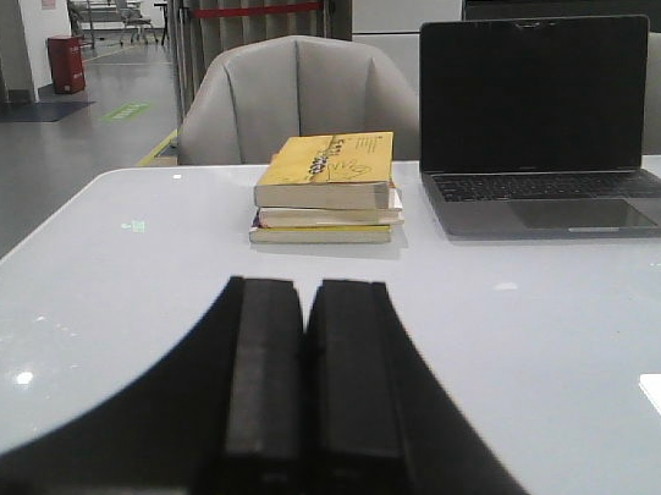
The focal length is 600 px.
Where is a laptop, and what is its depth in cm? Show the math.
Pixel: (533, 100)
Edges: (421, 130), (643, 125)
Size in the image = √((643 − 421)² + (130 − 125)²) = 222 px
Real size ≈ 29.5 cm
Distance from the camera = focal length × real size ÷ size in the image = 600 × 29.5 ÷ 222 = 79.7 cm
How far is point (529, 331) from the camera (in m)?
0.474
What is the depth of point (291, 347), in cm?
9.3
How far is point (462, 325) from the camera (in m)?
0.487
